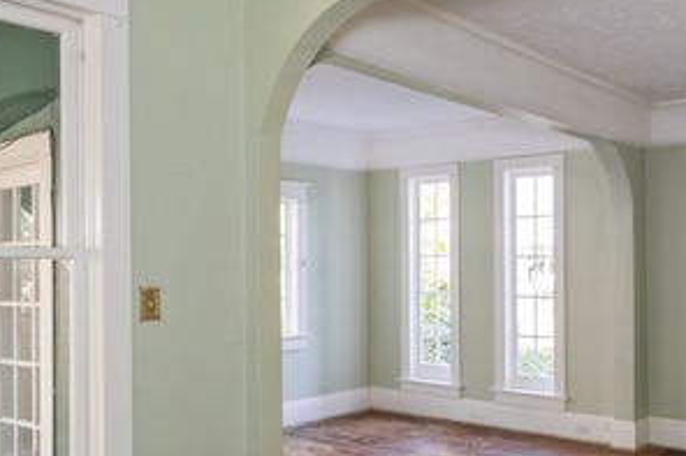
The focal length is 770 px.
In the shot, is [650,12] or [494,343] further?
[494,343]

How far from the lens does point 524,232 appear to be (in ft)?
22.2

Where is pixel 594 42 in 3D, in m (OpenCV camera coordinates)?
(1.44, -1.05, 4.41)

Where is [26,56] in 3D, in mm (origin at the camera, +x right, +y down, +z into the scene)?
(-1069, -576, 2759)

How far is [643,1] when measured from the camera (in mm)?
3726

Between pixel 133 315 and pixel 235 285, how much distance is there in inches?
18.4

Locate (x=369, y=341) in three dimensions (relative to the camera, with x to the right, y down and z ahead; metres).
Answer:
(0.28, 1.16, 7.78)

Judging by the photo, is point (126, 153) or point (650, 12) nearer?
point (126, 153)

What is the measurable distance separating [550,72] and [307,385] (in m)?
3.73

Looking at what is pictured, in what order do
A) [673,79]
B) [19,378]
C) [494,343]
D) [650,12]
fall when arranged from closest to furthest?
[19,378], [650,12], [673,79], [494,343]

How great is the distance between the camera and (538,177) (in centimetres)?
670

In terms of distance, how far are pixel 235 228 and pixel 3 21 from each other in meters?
1.07

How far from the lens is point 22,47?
2744 mm

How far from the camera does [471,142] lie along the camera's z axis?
6.97m

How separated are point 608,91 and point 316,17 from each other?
3256 mm

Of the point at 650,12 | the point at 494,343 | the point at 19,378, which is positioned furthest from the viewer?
the point at 494,343

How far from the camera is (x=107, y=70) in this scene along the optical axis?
279cm

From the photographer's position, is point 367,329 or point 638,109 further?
point 367,329

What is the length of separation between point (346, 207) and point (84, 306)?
4999mm

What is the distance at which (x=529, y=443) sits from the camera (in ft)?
20.2

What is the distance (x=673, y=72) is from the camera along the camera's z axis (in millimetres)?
5040

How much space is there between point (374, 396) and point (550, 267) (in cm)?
231

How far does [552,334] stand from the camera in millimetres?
6518
